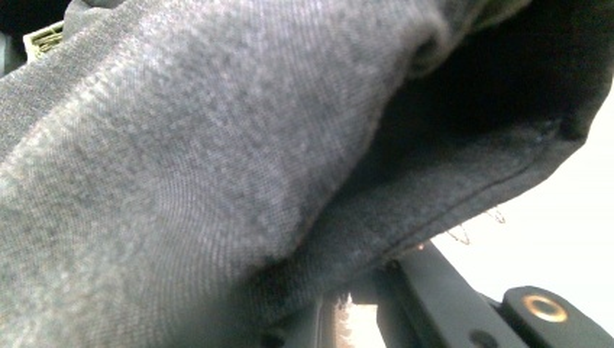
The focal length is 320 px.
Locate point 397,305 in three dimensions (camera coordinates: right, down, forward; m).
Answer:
(0.021, 0.030, 0.071)

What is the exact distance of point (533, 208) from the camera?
219 mm

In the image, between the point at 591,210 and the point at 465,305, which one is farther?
the point at 591,210

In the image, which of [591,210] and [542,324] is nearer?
[542,324]

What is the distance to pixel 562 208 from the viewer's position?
0.215 m

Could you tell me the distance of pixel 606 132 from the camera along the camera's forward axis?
0.809 feet

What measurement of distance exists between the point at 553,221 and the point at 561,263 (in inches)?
1.22

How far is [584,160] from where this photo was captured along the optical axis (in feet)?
0.773

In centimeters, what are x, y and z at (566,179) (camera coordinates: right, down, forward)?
(19.0, 0.4, 22.8)

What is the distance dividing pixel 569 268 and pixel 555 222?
1.32 inches

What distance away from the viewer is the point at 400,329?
6.9 cm

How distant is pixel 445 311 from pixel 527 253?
0.611 feet

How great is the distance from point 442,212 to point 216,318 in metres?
0.046

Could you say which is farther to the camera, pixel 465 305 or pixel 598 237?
pixel 598 237

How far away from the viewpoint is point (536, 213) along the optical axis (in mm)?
216

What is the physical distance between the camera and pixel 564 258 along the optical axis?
0.633 feet

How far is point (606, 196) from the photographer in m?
0.213

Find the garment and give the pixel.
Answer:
(217, 158)
